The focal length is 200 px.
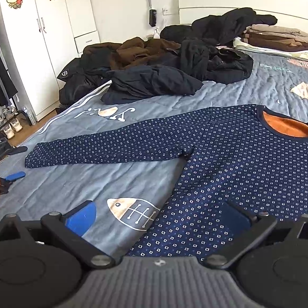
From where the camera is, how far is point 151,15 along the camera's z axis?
1646mm

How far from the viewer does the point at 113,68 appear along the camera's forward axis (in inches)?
43.52

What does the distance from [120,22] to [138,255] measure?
2336mm

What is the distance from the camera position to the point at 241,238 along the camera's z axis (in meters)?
0.068

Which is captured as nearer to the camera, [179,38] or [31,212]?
[31,212]

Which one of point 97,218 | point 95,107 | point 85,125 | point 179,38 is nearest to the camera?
point 97,218

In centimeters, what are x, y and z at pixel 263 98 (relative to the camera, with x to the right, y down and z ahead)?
(35.5, -18.2, 56.0)

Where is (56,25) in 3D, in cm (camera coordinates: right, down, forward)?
(-102.7, -134.2, 156.0)

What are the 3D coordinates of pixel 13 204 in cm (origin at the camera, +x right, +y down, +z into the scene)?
(-31.7, 11.3, 35.6)

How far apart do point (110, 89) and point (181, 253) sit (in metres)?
0.573

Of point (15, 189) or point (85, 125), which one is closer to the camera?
point (15, 189)

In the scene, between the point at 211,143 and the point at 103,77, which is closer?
the point at 211,143

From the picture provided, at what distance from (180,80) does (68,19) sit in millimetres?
1944

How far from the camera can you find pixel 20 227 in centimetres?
6.9

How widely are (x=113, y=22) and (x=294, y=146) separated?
230.1 centimetres

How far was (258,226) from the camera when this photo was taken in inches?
2.96

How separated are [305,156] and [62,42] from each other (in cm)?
224.8

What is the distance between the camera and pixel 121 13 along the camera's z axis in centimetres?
179.1

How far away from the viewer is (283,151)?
1.153ft

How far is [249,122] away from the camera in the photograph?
1.416 ft

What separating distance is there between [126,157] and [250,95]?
1.524 ft

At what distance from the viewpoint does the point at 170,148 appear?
397 mm

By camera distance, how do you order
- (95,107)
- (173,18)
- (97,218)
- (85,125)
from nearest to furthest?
(97,218)
(85,125)
(95,107)
(173,18)
